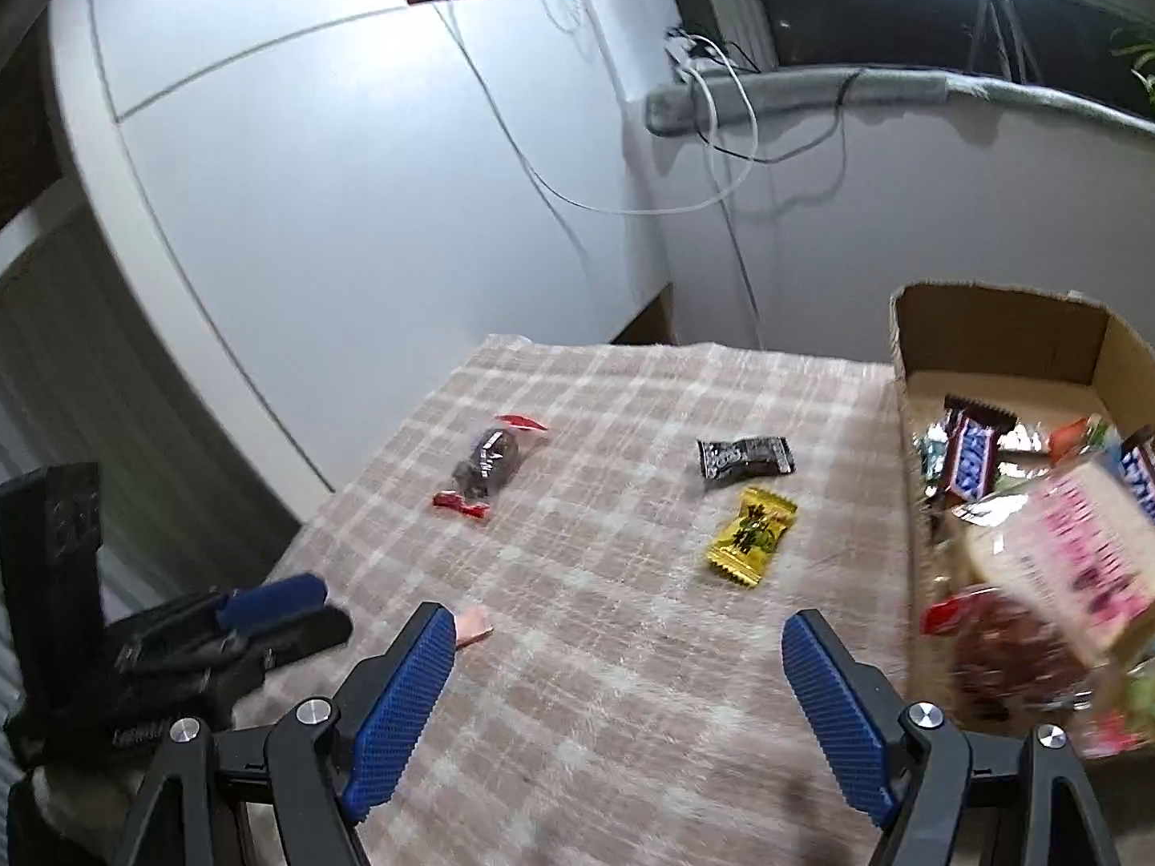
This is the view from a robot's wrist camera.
Prompt: Would rotating the camera to the right push the dark packet at (752, 457) further from the centre of view?
a. no b. yes
Response: a

Prompt: Of the two sideways gaps around the dark packet at (752, 457), is the gap to the left border the larger one?
a. no b. yes
Response: b

